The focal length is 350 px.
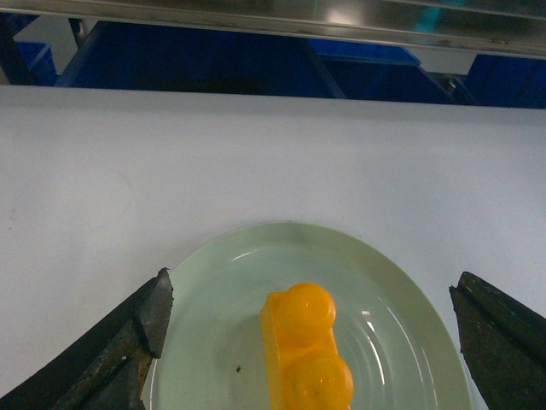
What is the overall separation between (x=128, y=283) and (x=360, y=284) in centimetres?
14.7

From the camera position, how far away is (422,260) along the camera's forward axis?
10.28 inches

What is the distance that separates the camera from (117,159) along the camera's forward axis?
0.268 metres

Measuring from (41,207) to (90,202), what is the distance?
0.031 metres

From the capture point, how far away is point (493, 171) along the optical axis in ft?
1.144

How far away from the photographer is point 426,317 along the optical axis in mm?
212

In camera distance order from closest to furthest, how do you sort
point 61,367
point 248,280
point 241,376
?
point 61,367 → point 241,376 → point 248,280

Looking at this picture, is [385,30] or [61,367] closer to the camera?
[61,367]

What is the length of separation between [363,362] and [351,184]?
0.146 metres

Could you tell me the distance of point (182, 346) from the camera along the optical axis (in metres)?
0.191

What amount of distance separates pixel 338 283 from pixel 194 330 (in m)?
0.095

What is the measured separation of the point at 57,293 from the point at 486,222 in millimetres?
328

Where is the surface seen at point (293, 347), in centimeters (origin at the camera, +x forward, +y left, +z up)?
(15.6, -0.6, -6.0)

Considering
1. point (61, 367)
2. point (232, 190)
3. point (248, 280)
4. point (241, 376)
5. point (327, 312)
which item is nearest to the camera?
point (61, 367)

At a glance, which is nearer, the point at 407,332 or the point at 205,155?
the point at 407,332

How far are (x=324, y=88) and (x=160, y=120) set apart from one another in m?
0.287

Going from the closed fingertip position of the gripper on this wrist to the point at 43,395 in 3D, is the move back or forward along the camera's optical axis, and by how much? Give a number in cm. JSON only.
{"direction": "back", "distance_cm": 3.9}

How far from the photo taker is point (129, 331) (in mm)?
79

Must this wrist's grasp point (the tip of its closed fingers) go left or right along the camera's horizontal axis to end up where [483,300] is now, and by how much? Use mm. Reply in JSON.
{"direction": "right", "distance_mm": 44}

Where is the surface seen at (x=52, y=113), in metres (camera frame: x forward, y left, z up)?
(0.289, 0.193, 0.085)

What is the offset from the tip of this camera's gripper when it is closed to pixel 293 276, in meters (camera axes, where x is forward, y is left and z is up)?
(0.128, 0.001, -0.018)

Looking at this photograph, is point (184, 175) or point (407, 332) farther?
point (184, 175)

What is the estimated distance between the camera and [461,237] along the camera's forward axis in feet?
0.935

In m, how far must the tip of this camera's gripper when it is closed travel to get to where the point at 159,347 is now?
0.046

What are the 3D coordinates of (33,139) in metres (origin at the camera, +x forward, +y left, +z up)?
(0.268, 0.194, 0.058)

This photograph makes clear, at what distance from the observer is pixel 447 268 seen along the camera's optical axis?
0.261 metres

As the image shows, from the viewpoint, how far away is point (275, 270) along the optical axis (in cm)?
22.7
